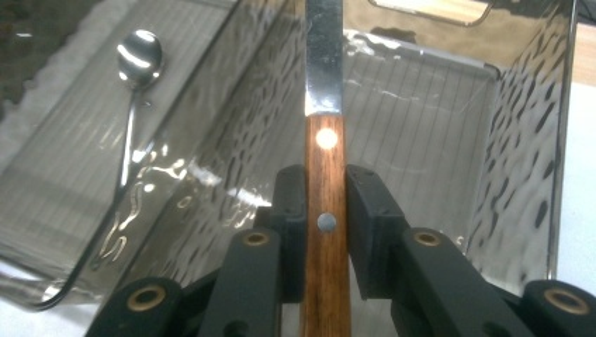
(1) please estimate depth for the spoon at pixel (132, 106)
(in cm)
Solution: ~24.3 cm
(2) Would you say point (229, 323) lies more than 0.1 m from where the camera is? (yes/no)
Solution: no
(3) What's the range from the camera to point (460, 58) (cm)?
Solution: ~24.7 cm
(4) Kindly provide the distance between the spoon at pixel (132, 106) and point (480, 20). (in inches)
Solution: ~10.6 in
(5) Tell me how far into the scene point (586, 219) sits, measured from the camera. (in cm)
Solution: ~19.9 cm
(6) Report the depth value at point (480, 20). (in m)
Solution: ~0.217 m
